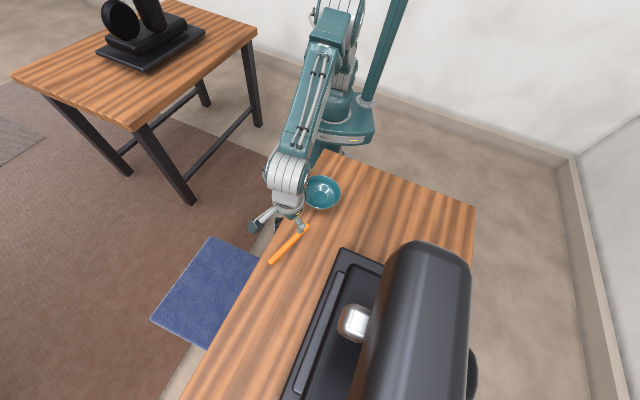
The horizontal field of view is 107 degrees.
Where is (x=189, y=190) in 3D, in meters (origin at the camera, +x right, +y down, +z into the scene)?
(-0.834, -0.061, 1.517)

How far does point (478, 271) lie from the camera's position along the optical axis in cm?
159.7

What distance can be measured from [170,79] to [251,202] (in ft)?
2.732

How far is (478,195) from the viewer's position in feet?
6.351

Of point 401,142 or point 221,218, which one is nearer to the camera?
point 221,218

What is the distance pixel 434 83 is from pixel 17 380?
320.0 cm

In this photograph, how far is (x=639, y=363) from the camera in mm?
1223

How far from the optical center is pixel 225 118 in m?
2.093

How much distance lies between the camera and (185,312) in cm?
90.2

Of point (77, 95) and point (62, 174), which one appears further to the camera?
point (62, 174)

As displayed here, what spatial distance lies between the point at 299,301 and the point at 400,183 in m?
0.584

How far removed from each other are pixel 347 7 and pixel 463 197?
6.089 ft

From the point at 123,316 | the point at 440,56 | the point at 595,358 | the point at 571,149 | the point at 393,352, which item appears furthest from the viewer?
the point at 571,149

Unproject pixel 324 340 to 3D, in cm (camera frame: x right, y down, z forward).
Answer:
(1.1, 33.1, 55.9)

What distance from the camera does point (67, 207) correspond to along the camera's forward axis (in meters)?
1.515

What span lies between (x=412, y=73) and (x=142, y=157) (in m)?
2.324

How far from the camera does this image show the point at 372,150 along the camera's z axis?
6.808ft

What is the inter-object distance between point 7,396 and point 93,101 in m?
1.355

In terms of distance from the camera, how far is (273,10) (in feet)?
7.108

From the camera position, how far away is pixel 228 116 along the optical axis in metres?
2.110

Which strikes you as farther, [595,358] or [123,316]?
[595,358]

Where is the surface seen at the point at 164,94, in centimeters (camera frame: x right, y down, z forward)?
(-70.2, -47.7, 107.1)

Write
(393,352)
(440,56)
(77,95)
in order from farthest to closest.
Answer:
(440,56)
(77,95)
(393,352)
